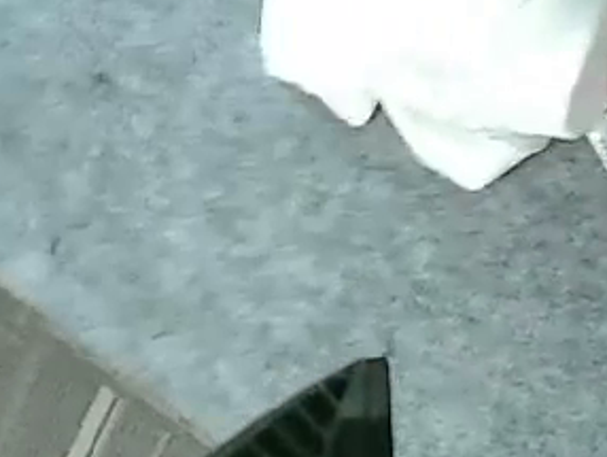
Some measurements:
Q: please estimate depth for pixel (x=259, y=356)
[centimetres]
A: 29.5
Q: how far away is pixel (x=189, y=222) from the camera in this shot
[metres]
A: 0.302
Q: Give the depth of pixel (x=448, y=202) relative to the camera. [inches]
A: 10.4
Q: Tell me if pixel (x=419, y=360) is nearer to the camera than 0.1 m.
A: no
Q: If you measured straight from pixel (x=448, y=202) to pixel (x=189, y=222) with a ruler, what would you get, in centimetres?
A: 8.4
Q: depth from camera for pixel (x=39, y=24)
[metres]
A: 0.322
